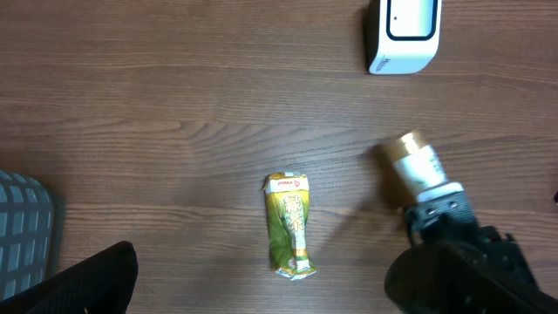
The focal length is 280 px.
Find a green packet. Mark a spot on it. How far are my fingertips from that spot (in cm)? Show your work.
Where the fingertips would meet: at (277, 258), depth ~ 9.5 cm
Green packet: at (288, 191), depth ~ 37.1 cm
Forward = object depth - fingertip depth = 37.1 - 9.5 = 27.6 cm
Right of the fingertips ~ 1.1 cm
Down from the fingertips ~ 1.0 cm
Distance = sqrt(forward**2 + right**2 + down**2) = sqrt(27.6**2 + 1.1**2 + 1.0**2) = 27.6 cm
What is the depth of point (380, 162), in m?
0.430
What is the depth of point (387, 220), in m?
0.418
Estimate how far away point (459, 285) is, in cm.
7.4
